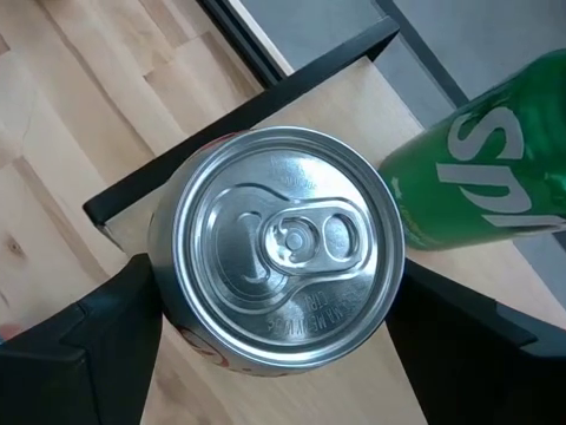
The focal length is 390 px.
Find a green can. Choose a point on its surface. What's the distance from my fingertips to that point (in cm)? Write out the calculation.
Where the fingertips would meet: pixel (284, 274), depth ~ 10.9 cm
Green can: pixel (512, 171), depth ~ 13.4 cm
Ahead = object depth - fingertip depth = 13.4 - 10.9 = 2.5 cm
Right of the fingertips ~ 8.3 cm
Down from the fingertips ~ -3.2 cm
Straight-line distance = sqrt(ahead**2 + right**2 + down**2) = sqrt(2.5**2 + 8.3**2 + (-3.2)**2) = 9.2 cm
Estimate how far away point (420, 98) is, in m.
1.465
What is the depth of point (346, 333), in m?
0.083
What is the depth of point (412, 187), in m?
0.188
